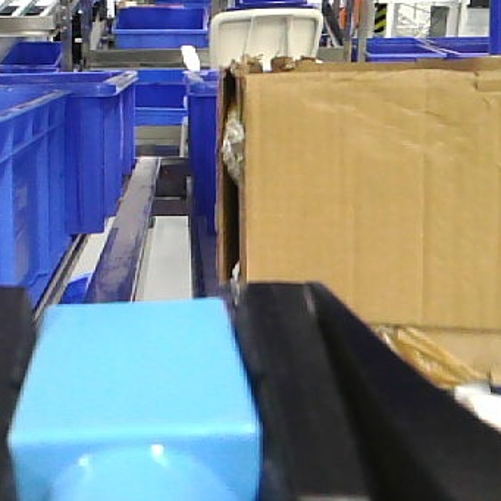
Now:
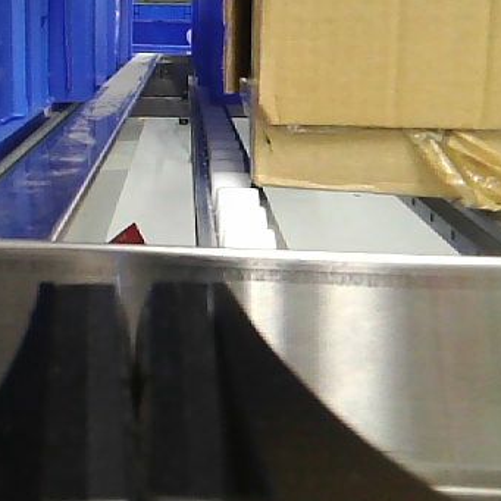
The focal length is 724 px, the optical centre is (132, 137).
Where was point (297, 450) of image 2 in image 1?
on the gripper
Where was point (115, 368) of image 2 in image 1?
on the gripper
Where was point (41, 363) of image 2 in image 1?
on the gripper
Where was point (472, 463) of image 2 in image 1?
out of view
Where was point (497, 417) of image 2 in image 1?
out of view
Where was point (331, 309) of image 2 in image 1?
out of view
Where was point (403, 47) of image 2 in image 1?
[358, 260]
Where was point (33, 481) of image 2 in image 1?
on the gripper
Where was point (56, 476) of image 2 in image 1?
on the gripper
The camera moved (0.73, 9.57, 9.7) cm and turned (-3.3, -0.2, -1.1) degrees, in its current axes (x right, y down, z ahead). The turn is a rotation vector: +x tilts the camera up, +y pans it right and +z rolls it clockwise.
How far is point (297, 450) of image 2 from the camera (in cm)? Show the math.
Match in image 1: it moves with the camera, so can't triangulate
Depth ≈ 7.2 cm
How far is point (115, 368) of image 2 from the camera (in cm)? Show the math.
Match in image 1: it moves with the camera, so can't triangulate
Depth ≈ 8.9 cm
